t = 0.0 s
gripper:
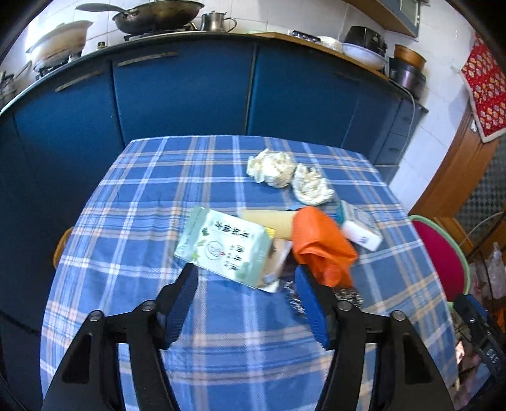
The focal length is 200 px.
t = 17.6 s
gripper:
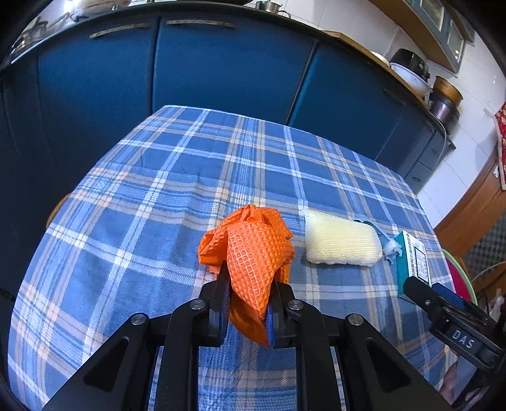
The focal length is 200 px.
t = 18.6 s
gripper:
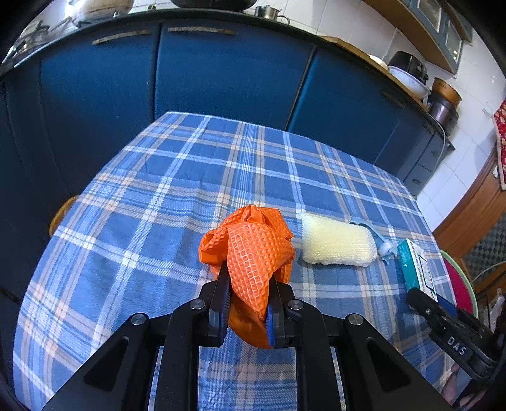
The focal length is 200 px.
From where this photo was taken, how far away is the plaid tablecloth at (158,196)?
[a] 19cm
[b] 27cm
a

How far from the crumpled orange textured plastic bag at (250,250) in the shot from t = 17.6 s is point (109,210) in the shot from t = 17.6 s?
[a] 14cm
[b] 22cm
a

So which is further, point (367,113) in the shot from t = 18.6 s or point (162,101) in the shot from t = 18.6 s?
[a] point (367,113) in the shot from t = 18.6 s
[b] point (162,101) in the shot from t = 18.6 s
a

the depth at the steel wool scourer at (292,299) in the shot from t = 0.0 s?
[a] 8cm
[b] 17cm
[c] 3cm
b

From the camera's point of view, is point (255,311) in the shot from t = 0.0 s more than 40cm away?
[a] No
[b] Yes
a

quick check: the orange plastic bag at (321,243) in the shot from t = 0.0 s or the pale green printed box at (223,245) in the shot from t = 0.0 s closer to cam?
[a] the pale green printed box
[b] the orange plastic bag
b

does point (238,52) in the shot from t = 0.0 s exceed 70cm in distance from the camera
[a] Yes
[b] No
b

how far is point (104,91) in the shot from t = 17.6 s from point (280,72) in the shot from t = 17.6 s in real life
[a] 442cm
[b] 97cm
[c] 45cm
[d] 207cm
c

